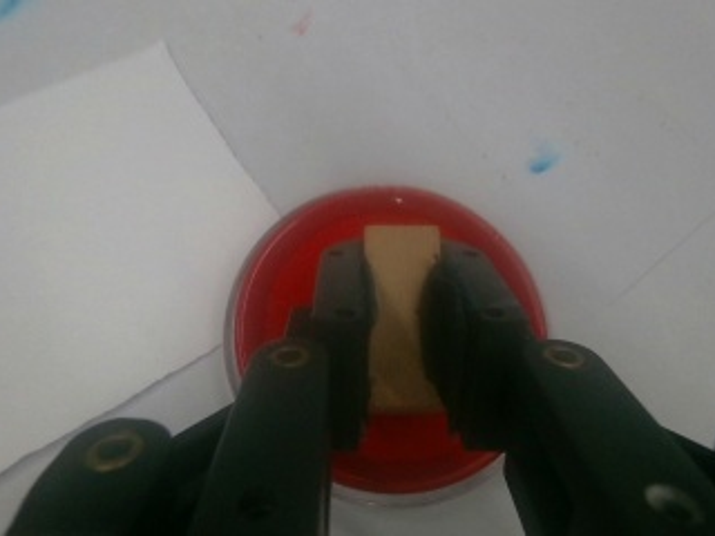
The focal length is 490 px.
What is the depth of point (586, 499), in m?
0.052
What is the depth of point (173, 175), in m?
0.144
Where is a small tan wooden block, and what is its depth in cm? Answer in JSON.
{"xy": [401, 246], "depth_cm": 10.1}
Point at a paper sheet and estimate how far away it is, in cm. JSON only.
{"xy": [81, 215], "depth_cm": 13.7}
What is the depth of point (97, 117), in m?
0.150
